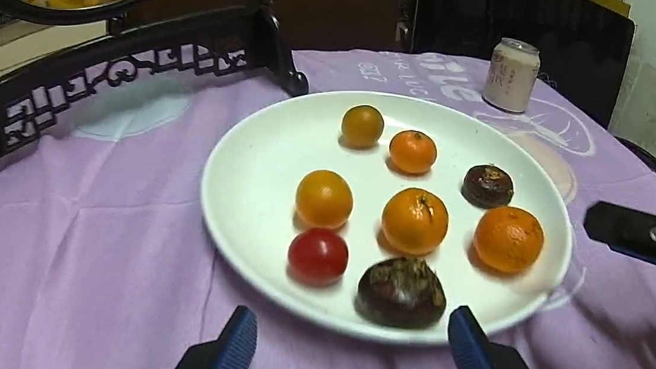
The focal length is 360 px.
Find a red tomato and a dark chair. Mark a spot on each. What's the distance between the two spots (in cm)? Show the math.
Red tomato: at (319, 256), depth ≈ 18.2 cm
Dark chair: at (522, 14), depth ≈ 93.4 cm
Gap across the image ≈ 87.3 cm
Depth gap = 93.4 - 18.2 = 75.2 cm
Distance = √(gap across the image² + depth gap²) = √(87.3² + 75.2²) = 115.2 cm
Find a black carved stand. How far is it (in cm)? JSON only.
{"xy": [277, 51], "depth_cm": 38.2}
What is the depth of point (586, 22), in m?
0.959
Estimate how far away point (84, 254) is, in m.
0.198
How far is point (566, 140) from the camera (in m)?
0.392
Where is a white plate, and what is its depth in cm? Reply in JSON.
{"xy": [257, 173], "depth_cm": 26.0}
